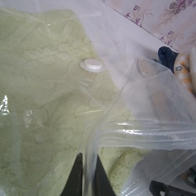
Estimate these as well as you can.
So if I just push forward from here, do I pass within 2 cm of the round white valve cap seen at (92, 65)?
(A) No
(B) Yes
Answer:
(A) No
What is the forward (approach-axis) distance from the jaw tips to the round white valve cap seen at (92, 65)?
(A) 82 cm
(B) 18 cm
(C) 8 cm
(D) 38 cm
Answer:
(B) 18 cm
